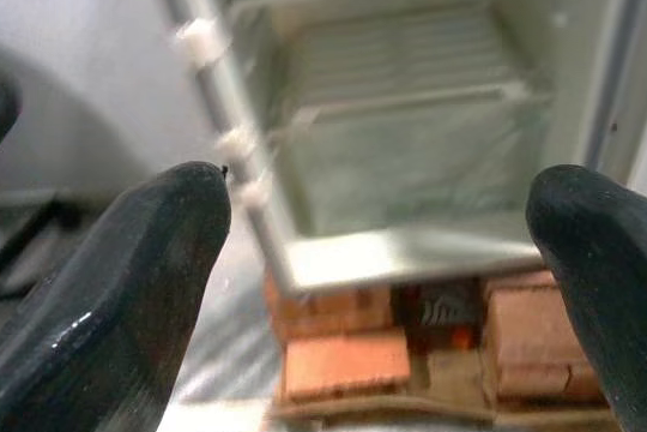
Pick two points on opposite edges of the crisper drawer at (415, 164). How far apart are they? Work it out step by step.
Actual size: about 36.7 cm
Opposite edges: (288, 181), (539, 149)
Apparent size = sqrt((539 - 288)^2 + (181 - 149)^2) = 253 px
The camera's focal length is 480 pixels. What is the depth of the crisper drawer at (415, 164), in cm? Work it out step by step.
Distance from the camera = focal length * actual size / apparent size = 480 * 36.7 / 253 = 69.6 cm
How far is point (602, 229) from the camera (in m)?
0.076
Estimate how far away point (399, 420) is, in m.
0.802
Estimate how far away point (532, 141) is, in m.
0.686
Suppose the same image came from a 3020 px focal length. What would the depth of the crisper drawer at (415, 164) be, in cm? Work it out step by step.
Distance from the camera = focal length * actual size / apparent size = 3020 * 36.7 / 253 = 438.1 cm
